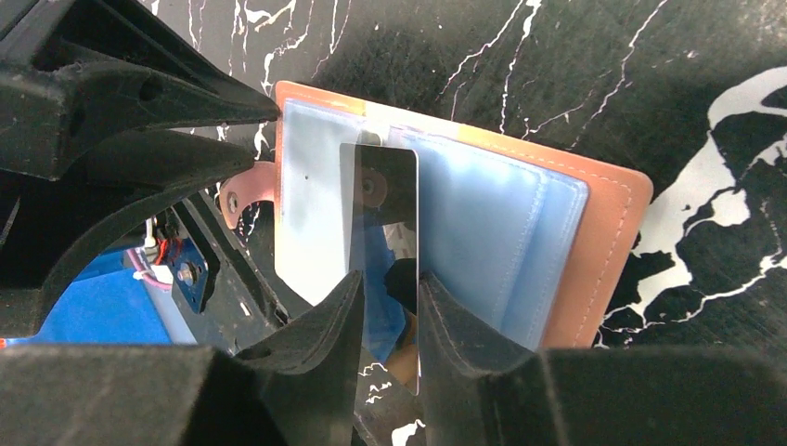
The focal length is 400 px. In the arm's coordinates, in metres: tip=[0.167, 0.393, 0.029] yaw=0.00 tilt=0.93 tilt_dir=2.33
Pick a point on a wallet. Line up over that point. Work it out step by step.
Wallet: pixel (531, 209)
Where the gripper would land: (389, 278)
Gap right in the picture ~ 0.048 m
Gap up in the picture ~ 0.031 m
Picture right, in the arm's axes = (cos(yaw), sin(yaw)) = (cos(0.00), sin(0.00)) = (1.000, 0.000)
Picture up, in the arm's axes = (-sin(yaw), cos(yaw)) = (0.000, 1.000)
Move = gap right * picture right + gap up * picture up = 0.048 * (1.000, 0.000) + 0.031 * (0.000, 1.000) = (0.048, 0.031) m
Goal = tip + move = (0.167, 0.393) + (0.048, 0.031) = (0.215, 0.424) m
Length of the move = sqrt(0.048**2 + 0.031**2) = 0.057 m
Already lined up (within 0.02 m)? 0.057 >= 0.02, so no
